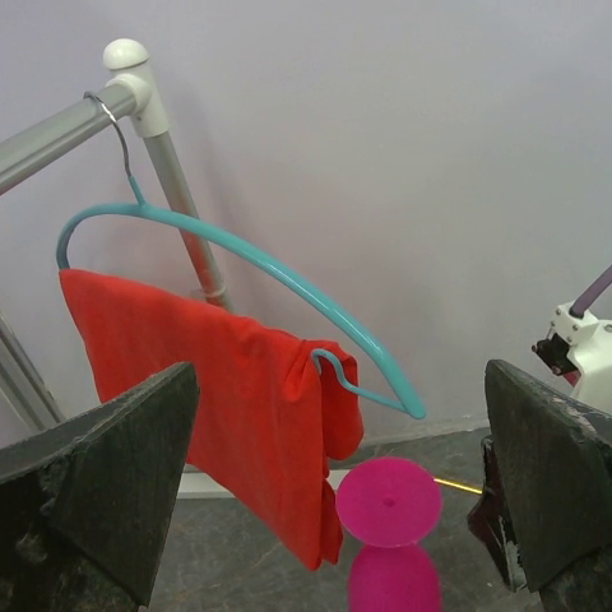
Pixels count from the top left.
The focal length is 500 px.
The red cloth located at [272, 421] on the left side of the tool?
yes
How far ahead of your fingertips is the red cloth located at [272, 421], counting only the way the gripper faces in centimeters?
8.4
